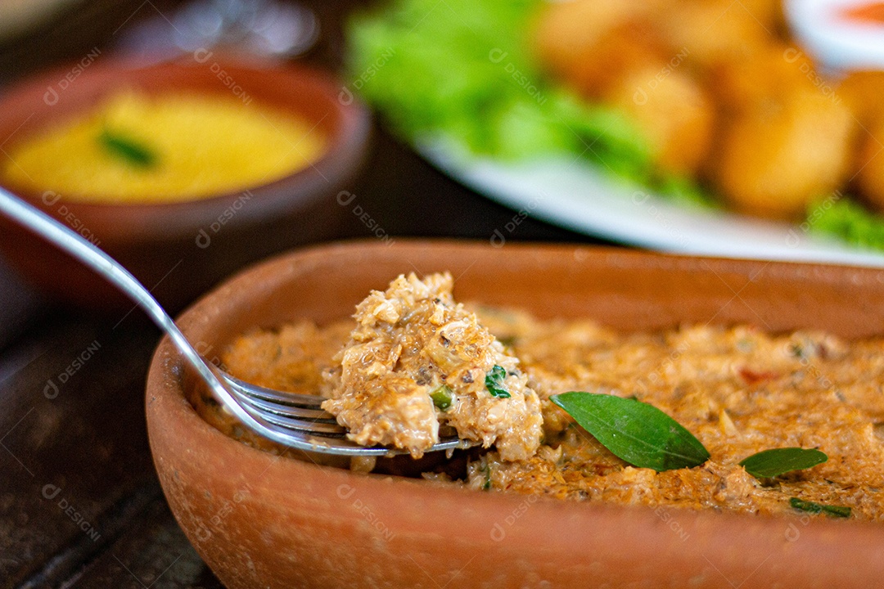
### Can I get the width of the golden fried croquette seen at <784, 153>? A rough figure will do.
4 cm

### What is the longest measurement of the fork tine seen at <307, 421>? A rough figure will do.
5 cm

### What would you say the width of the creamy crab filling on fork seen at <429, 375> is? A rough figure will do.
4 cm

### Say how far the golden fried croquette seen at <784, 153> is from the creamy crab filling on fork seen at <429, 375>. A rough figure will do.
18 cm

